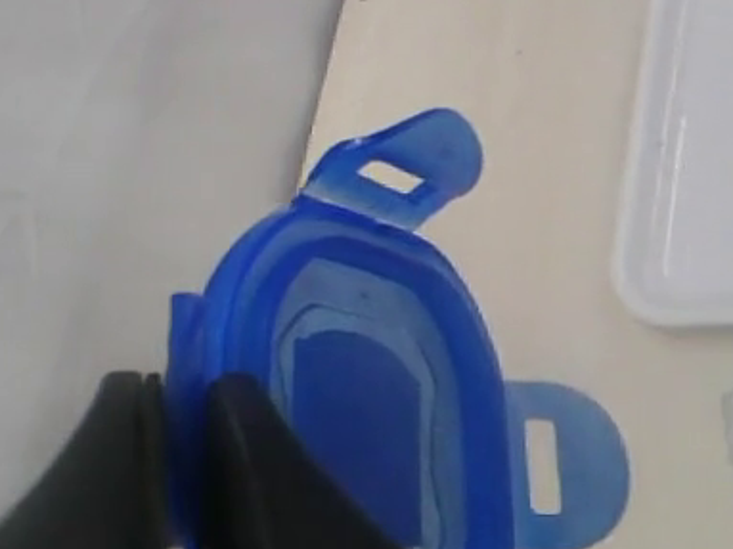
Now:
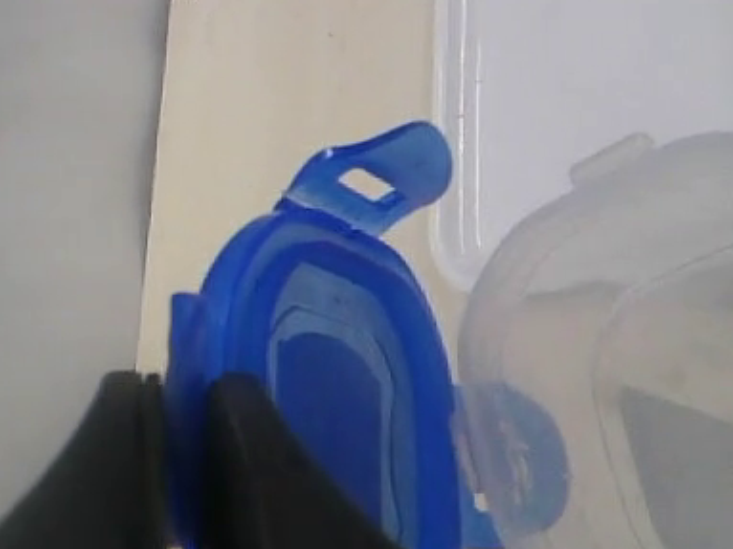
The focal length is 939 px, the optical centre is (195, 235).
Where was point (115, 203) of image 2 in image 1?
[261, 196]
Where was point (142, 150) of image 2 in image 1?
[294, 148]
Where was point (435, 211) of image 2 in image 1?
[622, 238]
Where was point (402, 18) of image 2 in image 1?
[603, 44]
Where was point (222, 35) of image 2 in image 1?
[395, 45]
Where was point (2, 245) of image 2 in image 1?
[152, 218]
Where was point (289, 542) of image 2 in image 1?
on the gripper
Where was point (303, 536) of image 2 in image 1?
on the gripper
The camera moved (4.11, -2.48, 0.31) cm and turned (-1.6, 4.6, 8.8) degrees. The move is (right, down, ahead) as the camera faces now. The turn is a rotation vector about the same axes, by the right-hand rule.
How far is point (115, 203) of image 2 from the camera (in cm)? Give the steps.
In image 1: (261, 196)
Lens distortion: small
Corrected for the turn = (261, 196) rotated by (1.6, -4.6, -8.8) degrees = (177, 166)
Shift in x = 177 - 115 = 62 px
Pixels from centre = 177 - 195 = -18 px
Depth = (focal length * move right - pixels from centre * move ahead) / shift = (939 * 4.11 - (-18) * 0.31) / 62 = (3859.29 - (-5.58)) / 62 = 3864.87 / 62 = 62.3 cm
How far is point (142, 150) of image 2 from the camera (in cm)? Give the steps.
In image 1: (294, 148)
Lens distortion: small
Corrected for the turn = (294, 148) rotated by (1.6, -4.6, -8.8) degrees = (202, 114)
Shift in x = 202 - 142 = 60 px
Pixels from centre = 202 - 195 = 7 px
Depth = (focal length * move right - pixels from centre * move ahead) / shift = (939 * 4.11 - 7 * 0.31) / 60 = (3859.29 - 2.17) / 60 = 3857.12 / 60 = 64.3 cm
